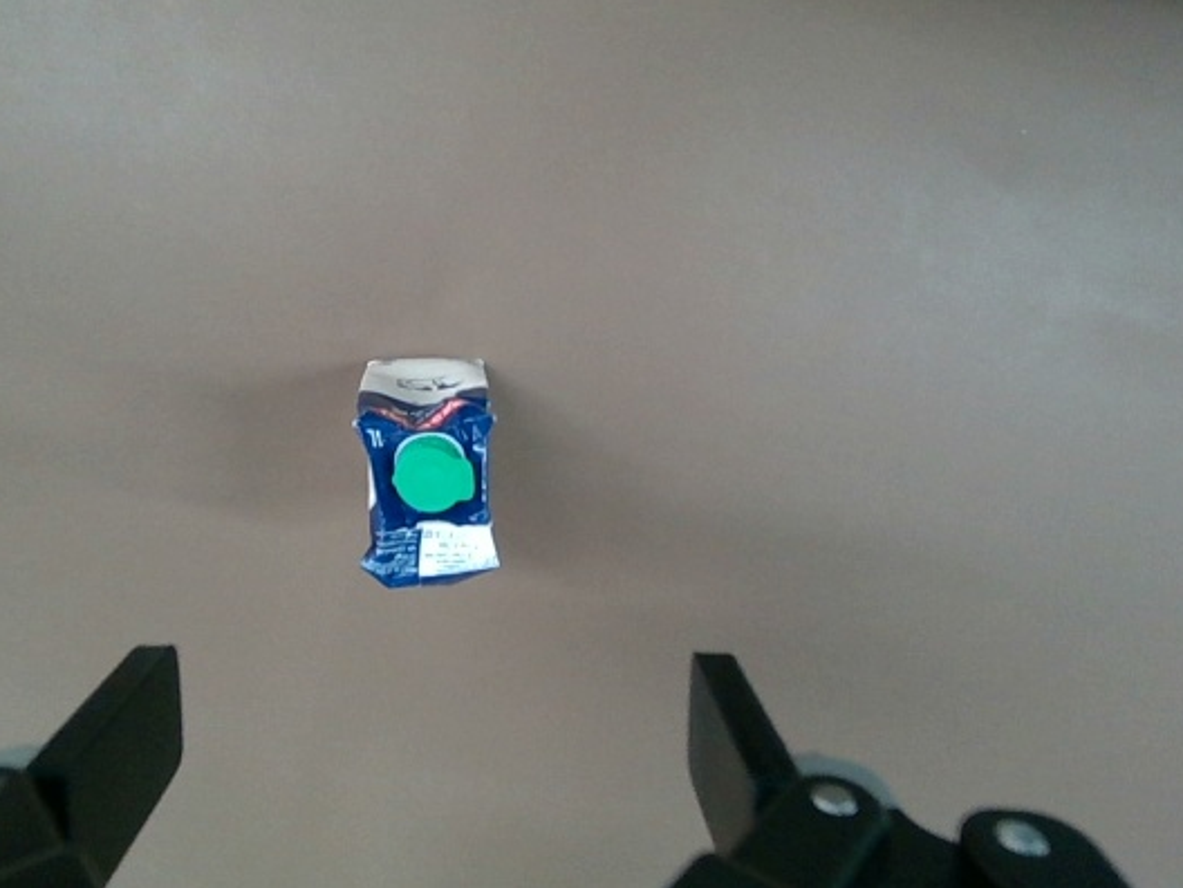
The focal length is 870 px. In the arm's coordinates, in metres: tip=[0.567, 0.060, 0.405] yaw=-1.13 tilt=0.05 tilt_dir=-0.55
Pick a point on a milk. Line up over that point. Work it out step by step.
Milk: pixel (431, 472)
Spot straight below the gripper: (451, 454)
Error right in the image ≈ -0.008 m
Error up in the image ≈ -0.008 m
Image right, in the arm's axes = (cos(yaw), sin(yaw)) = (cos(-1.13), sin(-1.13)) = (0.427, -0.904)
Image up, in the arm's axes = (-sin(yaw), cos(yaw)) = (0.904, 0.427)
Move = error right × image right + error up × image up = -0.008 × (0.427, -0.904) + (-0.008) × (0.904, 0.427) = (-0.011, 0.004) m
New position = tip + move = (0.567, 0.060) + (-0.011, 0.004) = (0.556, 0.064) m
Distance to move = √((-0.011)² + 0.004²) = 0.012 m
Lined up already (within 0.02 m)? 0.012 < 0.02, so yes
